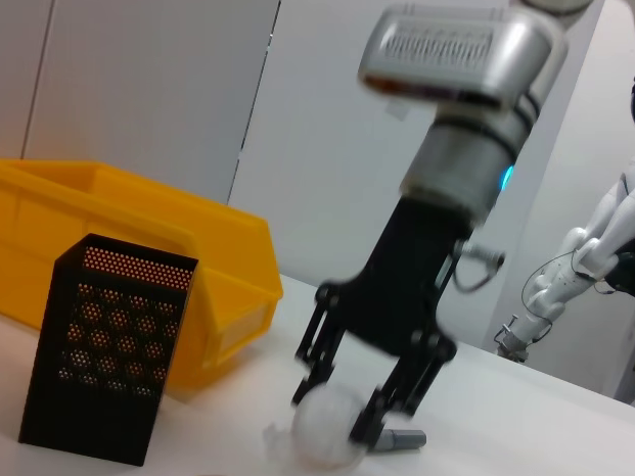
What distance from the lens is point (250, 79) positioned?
2.764 ft

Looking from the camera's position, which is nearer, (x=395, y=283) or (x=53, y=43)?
(x=395, y=283)

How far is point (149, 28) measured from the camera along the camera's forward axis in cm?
60.9

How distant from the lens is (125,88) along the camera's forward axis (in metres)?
0.61

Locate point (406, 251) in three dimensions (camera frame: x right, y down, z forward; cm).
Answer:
(5.4, 0.8, 37.8)

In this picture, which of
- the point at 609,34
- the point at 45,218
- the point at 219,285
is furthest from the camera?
the point at 609,34

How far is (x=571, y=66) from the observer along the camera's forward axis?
2.551 feet

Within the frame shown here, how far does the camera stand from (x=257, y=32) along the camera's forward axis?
2.678 feet

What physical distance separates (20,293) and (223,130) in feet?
1.29

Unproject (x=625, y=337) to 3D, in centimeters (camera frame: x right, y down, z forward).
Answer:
(93.5, 30.4, 192.3)

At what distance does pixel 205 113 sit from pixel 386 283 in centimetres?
45.9

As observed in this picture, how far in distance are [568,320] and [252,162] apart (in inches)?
69.74

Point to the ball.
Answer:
[326, 435]

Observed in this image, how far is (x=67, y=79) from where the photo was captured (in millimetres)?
530

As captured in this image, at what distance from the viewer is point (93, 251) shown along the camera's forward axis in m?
0.40

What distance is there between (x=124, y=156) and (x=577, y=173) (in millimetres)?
2015

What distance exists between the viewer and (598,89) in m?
2.23

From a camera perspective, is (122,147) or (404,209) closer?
(404,209)
